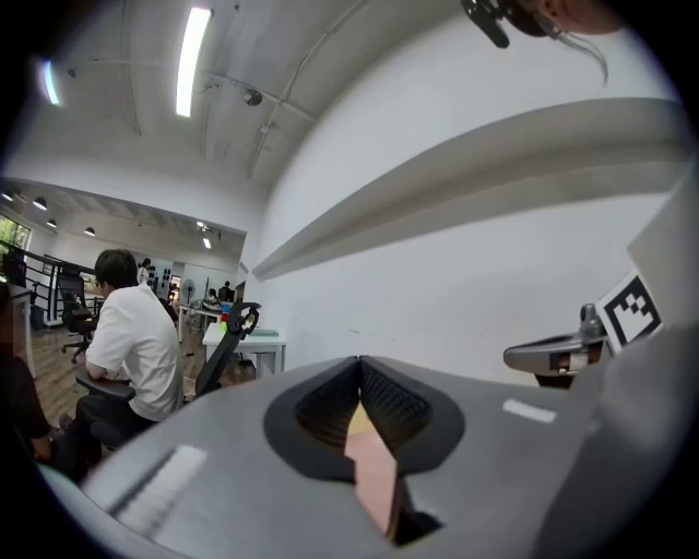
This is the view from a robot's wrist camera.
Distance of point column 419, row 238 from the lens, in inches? 19.8 inches
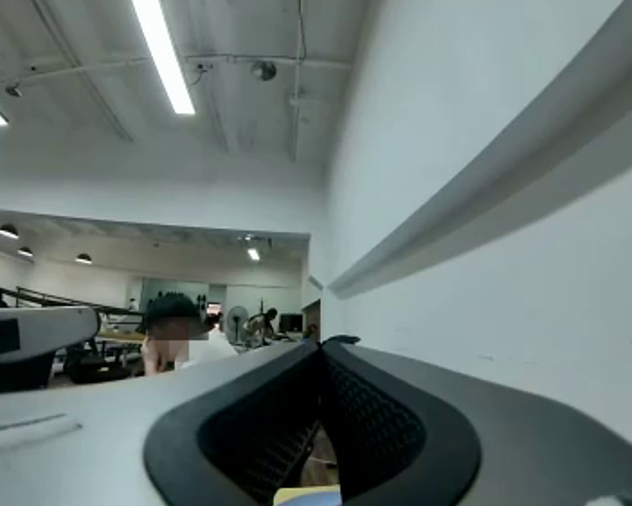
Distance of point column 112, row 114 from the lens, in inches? 111.0 inches
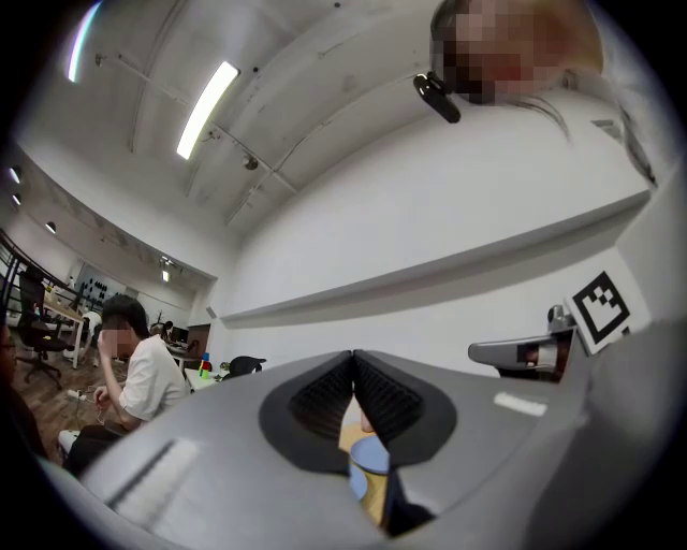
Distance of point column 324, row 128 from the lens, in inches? 53.7 inches
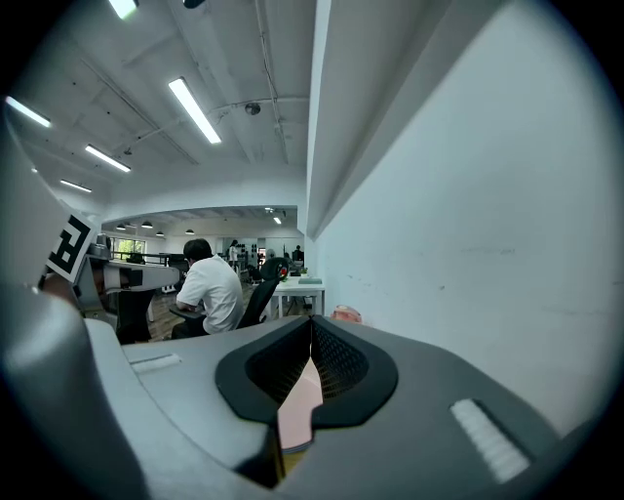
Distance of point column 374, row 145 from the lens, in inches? 14.1 inches
